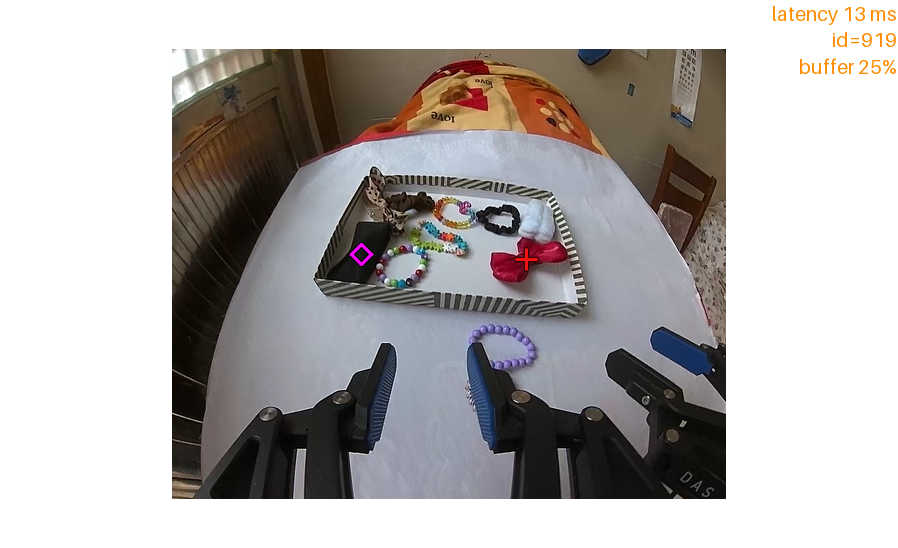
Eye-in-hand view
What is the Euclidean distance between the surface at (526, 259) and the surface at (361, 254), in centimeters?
20.9
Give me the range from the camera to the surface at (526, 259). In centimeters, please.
31.6
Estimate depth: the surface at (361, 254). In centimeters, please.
29.3
